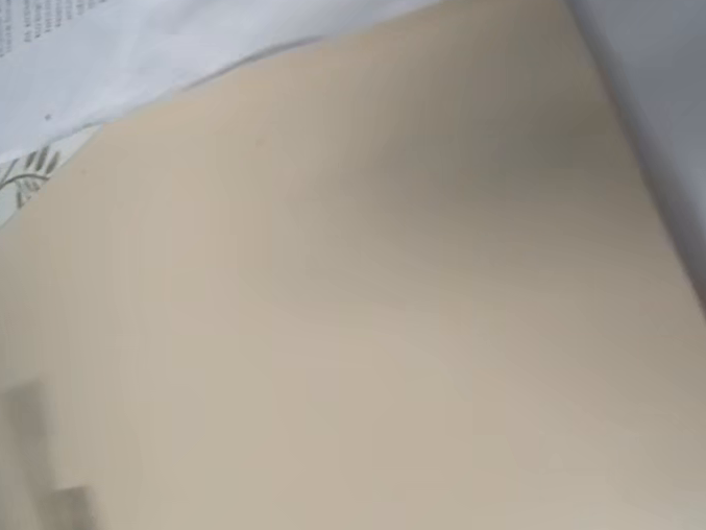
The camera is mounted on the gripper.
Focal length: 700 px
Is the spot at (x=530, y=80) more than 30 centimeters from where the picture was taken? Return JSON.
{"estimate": false}
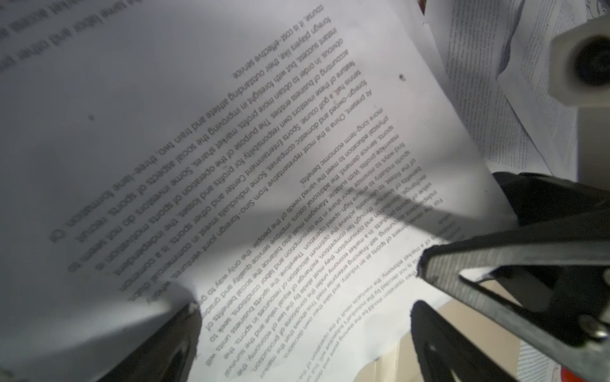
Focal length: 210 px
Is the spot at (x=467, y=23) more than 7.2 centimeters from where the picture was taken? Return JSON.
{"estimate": true}
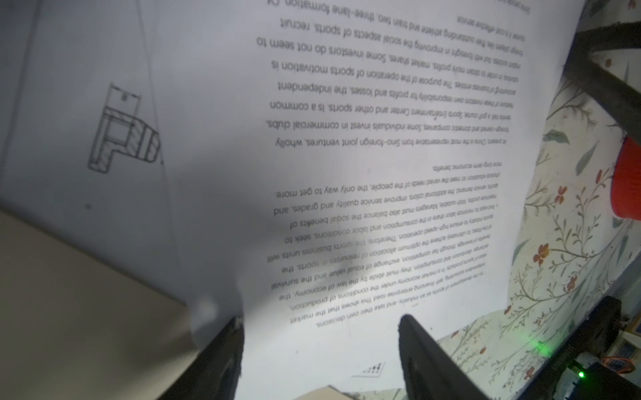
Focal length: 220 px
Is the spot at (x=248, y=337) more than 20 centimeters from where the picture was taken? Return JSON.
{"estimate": false}
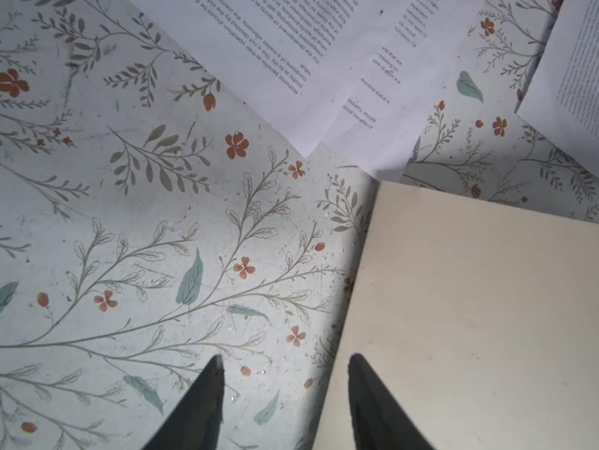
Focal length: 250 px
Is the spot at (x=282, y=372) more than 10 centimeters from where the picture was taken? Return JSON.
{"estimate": true}
